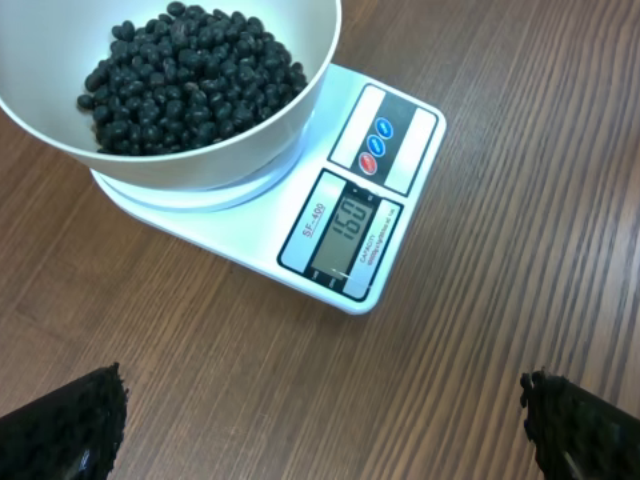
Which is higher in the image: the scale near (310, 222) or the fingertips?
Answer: In the image, the scale near (310, 222) appears higher than the fingertips.
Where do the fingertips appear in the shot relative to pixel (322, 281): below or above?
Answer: In the shot, the fingertips are below pixel (322, 281).
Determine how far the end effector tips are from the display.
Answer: Close to 17.5 centimetres.
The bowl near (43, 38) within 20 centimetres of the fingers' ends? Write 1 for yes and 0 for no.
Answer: 0
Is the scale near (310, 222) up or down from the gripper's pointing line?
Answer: Shift down.
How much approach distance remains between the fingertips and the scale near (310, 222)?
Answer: Roughly 16.5 centimetres ahead of the tips.
